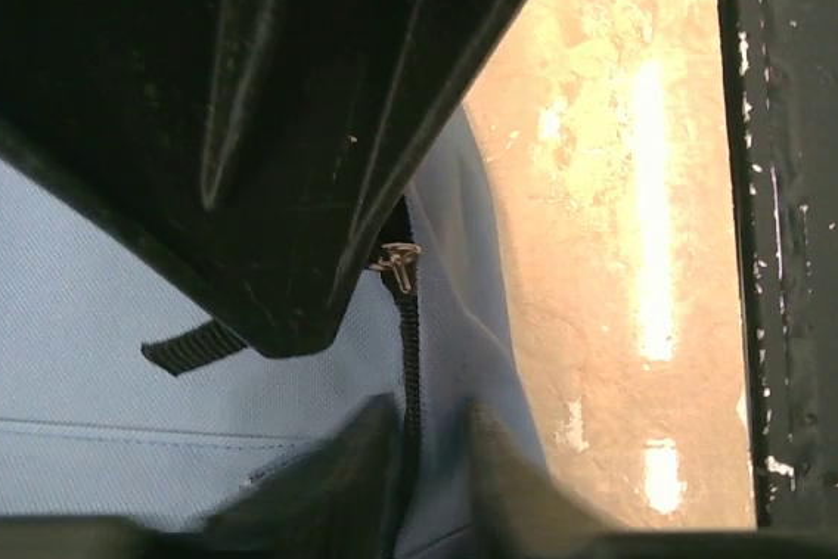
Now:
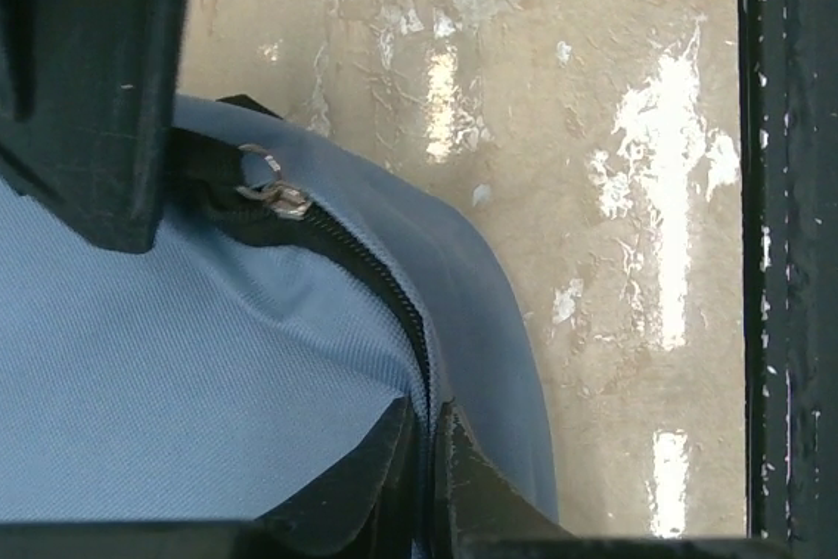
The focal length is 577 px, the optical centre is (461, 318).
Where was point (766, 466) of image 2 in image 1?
[758, 264]
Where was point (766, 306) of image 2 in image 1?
[747, 107]
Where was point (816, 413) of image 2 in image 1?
[804, 208]
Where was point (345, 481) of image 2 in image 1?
on the gripper
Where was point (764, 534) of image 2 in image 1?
[761, 333]
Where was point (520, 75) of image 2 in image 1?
out of view
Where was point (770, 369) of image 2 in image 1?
[756, 168]
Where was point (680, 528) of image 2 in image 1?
[675, 336]
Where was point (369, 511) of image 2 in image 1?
on the gripper
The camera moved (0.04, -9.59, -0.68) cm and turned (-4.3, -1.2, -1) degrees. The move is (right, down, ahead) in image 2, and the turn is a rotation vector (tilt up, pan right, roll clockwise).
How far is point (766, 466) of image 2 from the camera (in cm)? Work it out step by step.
Same point in image 1: (758, 264)
Lens distortion: small
Corrected for the turn = (758, 264) rotated by (4.3, 1.2, 1) degrees = (778, 225)
Shift in y = 225 - 466 = -241 px
Pixels from centre = 225 - 318 = -93 px
Depth = (focal length × move down - pixels from centre × move ahead) / shift = (577 × (-9.59) - (-93) × (-0.68)) / (-241) = (-5533.43 - 63.24) / (-241) = -5596.67 / (-241) = 23.2 cm
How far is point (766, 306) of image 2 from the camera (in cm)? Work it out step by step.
Same point in image 1: (747, 107)
Lens distortion: small
Corrected for the turn = (747, 107) rotated by (4.3, 1.2, 1) degrees = (776, 59)
Shift in y = 59 - 306 = -247 px
Pixels from centre = 59 - 318 = -259 px
Depth = (focal length × move down - pixels from centre × move ahead) / shift = (577 × (-9.59) - (-259) × (-0.68)) / (-247) = (-5533.43 - 176.12) / (-247) = -5709.55 / (-247) = 23.1 cm
